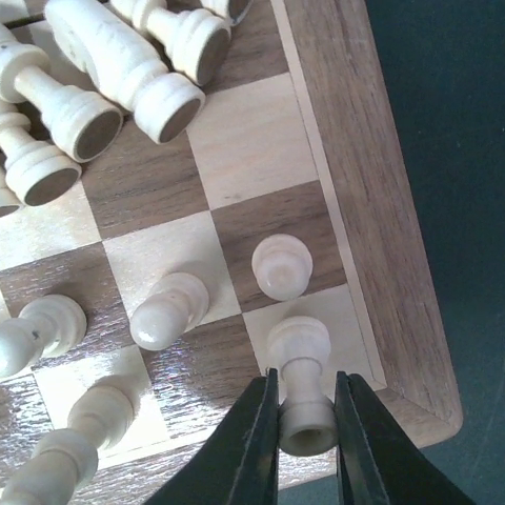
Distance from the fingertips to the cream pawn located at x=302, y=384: 0.6 cm.
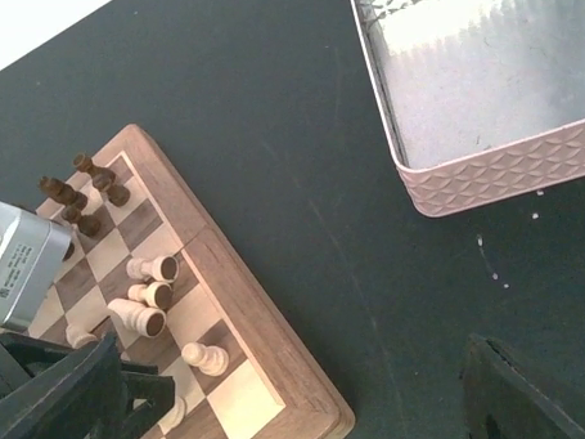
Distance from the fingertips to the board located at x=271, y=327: 17.6 cm.
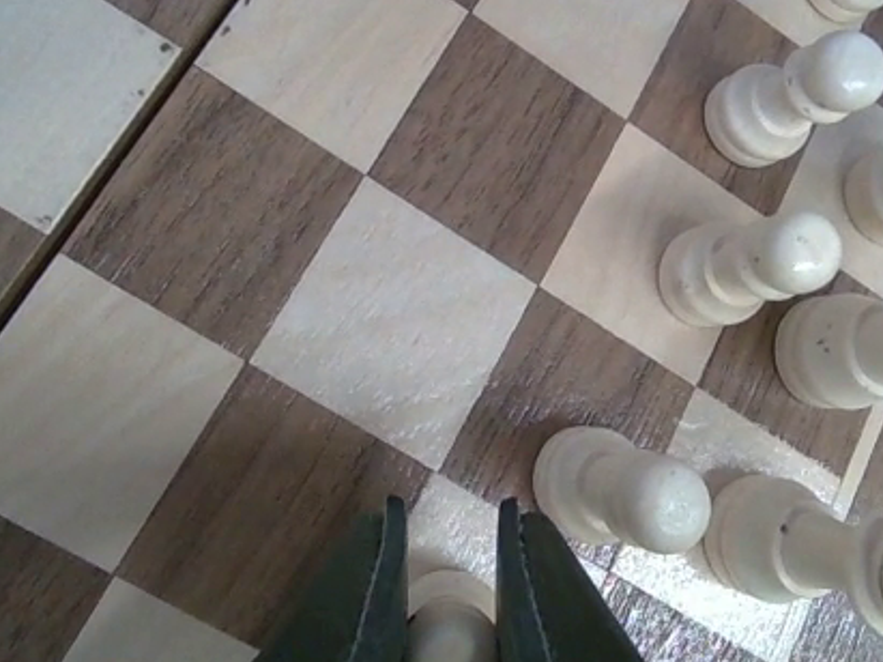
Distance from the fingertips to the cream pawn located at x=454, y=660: 1.4 cm.
